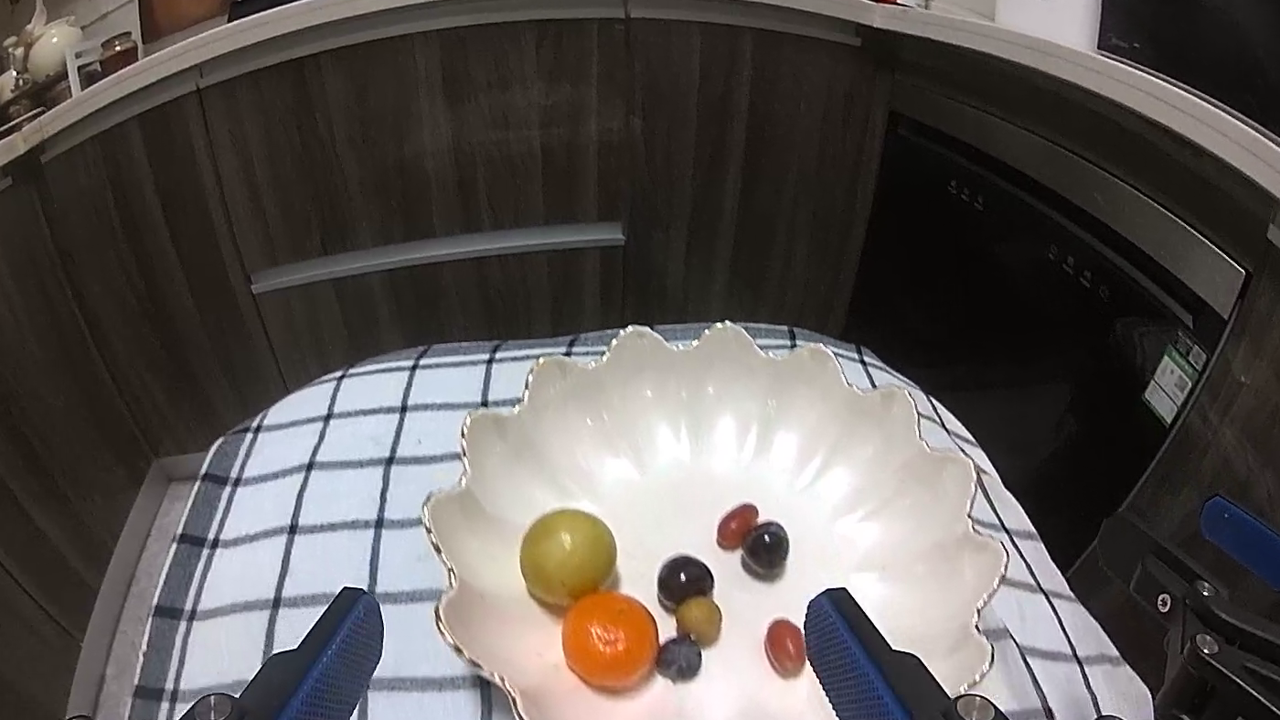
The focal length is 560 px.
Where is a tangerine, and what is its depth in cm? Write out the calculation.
Position in the image: (610, 638)
Edge pixels: (561, 641), (658, 641)
Apparent size = 658 - 561 = 97 px
Real size ≈ 4.3 cm
Depth = focal length · real size / apparent size = 560 · 4.3 / 97 = 24.8 cm
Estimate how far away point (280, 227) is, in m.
0.683
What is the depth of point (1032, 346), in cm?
49.6
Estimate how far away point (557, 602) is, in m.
0.259
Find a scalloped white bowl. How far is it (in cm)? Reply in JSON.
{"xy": [784, 439], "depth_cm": 34.4}
